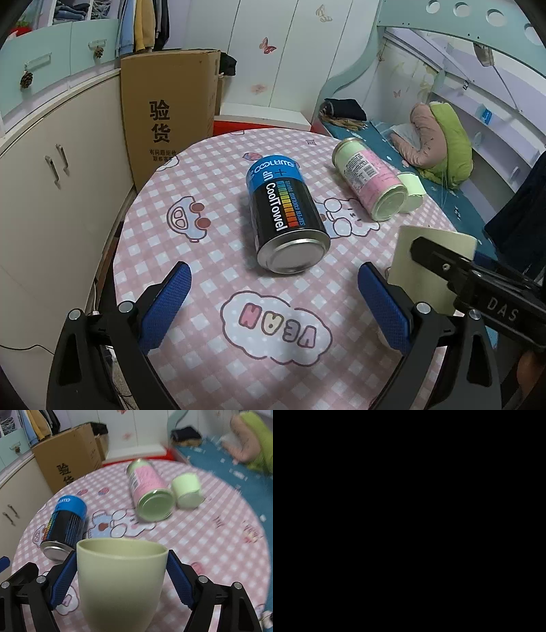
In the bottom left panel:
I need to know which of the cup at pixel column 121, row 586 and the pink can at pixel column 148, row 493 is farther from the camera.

pink can

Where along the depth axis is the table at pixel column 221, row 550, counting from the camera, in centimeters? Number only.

19

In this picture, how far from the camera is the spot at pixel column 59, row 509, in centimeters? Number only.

20

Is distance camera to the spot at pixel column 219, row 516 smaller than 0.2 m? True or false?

False.

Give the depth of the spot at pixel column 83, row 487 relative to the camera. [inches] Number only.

14

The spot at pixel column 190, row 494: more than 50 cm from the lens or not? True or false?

False.

